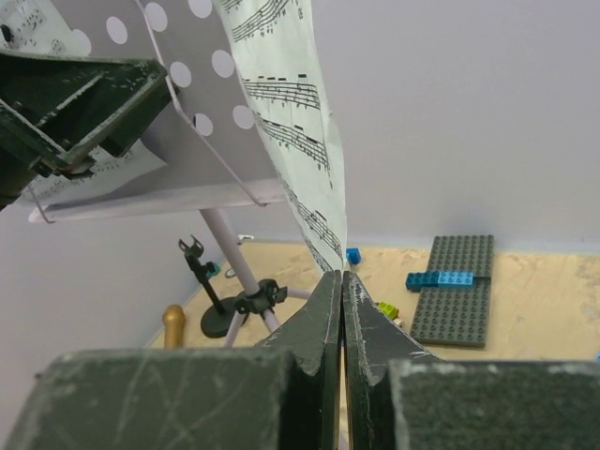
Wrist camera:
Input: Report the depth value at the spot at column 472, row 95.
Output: I'd estimate 27.2 inches.
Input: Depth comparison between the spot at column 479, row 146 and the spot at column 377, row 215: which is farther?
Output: The spot at column 377, row 215.
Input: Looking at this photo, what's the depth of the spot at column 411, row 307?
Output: 30.3 inches.
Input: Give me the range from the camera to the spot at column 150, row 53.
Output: Roughly 13.2 inches from the viewpoint.
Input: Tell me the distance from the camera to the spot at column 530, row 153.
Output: I'd say 27.4 inches.
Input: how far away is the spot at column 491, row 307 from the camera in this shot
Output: Somewhere near 27.5 inches.
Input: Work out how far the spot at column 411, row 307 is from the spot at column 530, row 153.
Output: ~14.2 inches
